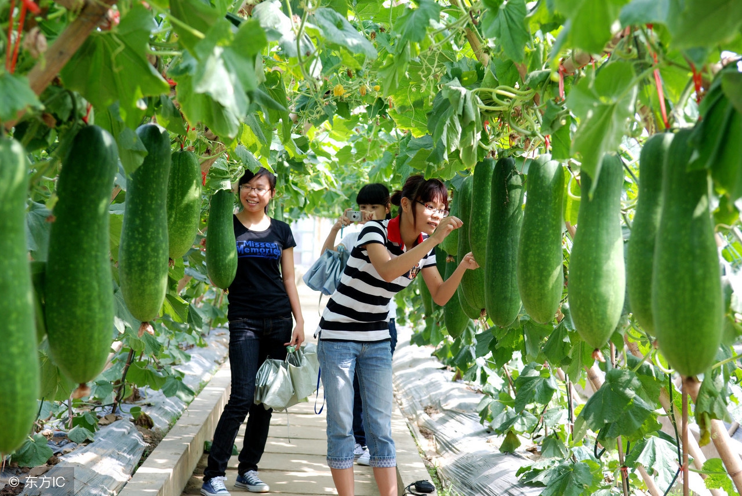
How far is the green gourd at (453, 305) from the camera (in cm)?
279.1
